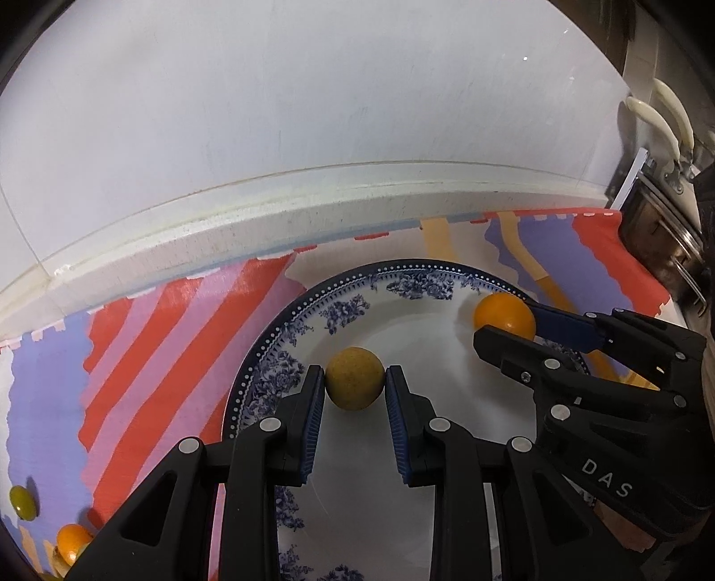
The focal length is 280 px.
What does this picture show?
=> A black gripper holds a dull-yellow ball-shaped item over a blue-and-white plate on a colourful cloth, while another black gripper holds an orange one to the right.
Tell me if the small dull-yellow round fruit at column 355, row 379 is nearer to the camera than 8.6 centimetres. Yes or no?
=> No
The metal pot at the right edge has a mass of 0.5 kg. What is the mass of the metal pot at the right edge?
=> 0.5 kg
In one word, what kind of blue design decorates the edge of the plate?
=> Floral
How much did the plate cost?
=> The photo can't tell us the plate's price.
